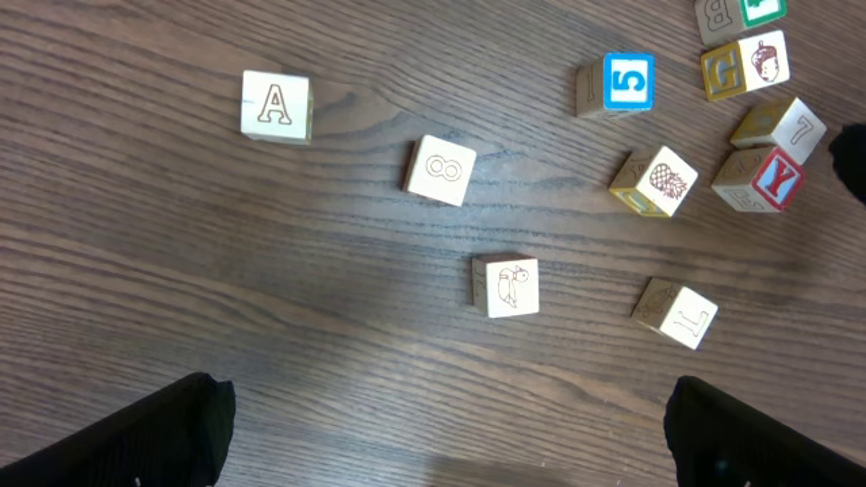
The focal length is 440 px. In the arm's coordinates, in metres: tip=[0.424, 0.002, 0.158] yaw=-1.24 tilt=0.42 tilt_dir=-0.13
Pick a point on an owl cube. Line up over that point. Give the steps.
Owl cube: pixel (747, 66)
Going straight down, the gripper lands at: (378, 281)
Error right in the picture ≈ 0.211 m
Error up in the picture ≈ 0.126 m
Picture right, in the arm's axes = (cos(yaw), sin(yaw)) = (cos(-1.24), sin(-1.24)) = (0.325, -0.946)
Picture up, in the arm's axes = (-sin(yaw), cos(yaw)) = (0.946, 0.325)
Move = error right · picture right + error up · picture up = 0.211 · (0.325, -0.946) + 0.126 · (0.946, 0.325) = (0.188, -0.159) m
Target = tip + move = (0.424, 0.002) + (0.188, -0.159) = (0.612, -0.157) m
Distance to move = √(0.188² + (-0.159)²) = 0.246 m
Already lined up (within 0.02 m)? 0.246 ≥ 0.02, so no
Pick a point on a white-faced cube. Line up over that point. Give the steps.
White-faced cube: pixel (278, 94)
Going straight down, the gripper lands at: (378, 281)
Error right in the picture ≈ -0.049 m
Error up in the picture ≈ 0.096 m
Picture right, in the arm's axes = (cos(yaw), sin(yaw)) = (cos(-1.24), sin(-1.24)) = (0.325, -0.946)
Picture up, in the arm's axes = (-sin(yaw), cos(yaw)) = (0.946, 0.325)
Move = error right · picture right + error up · picture up = -0.049 · (0.325, -0.946) + 0.096 · (0.946, 0.325) = (0.075, 0.078) m
Target = tip + move = (0.424, 0.002) + (0.075, 0.078) = (0.499, 0.080) m
Distance to move = √(0.075² + 0.078²) = 0.108 m
Already lined up (within 0.02 m)? 0.108 ≥ 0.02, so no
